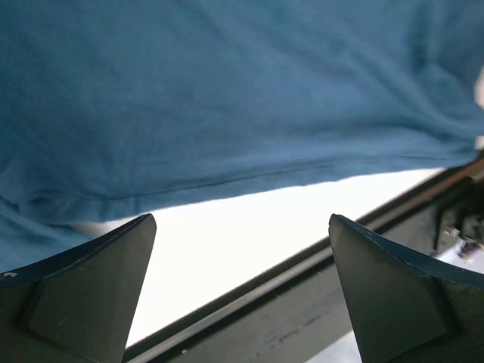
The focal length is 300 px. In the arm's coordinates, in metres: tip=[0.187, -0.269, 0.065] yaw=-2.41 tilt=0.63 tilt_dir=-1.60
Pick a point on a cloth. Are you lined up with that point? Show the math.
Cloth: pixel (147, 105)
Where the gripper would land, going straight down: (199, 183)
Error right in the image: about -0.026 m
Error up in the image: about 0.052 m
Image right, in the arm's axes = (cos(yaw), sin(yaw)) = (cos(-2.41), sin(-2.41)) = (-0.744, -0.668)
Image up, in the arm's axes = (-sin(yaw), cos(yaw)) = (0.668, -0.744)
Move = error right * image right + error up * image up = -0.026 * (-0.744, -0.668) + 0.052 * (0.668, -0.744) = (0.054, -0.021) m
Goal = tip + move = (0.187, -0.269) + (0.054, -0.021) = (0.241, -0.290) m
Distance to move = sqrt(0.054^2 + (-0.021)^2) = 0.058 m
Lined up (within 0.02 m)? 0.058 >= 0.02, so no
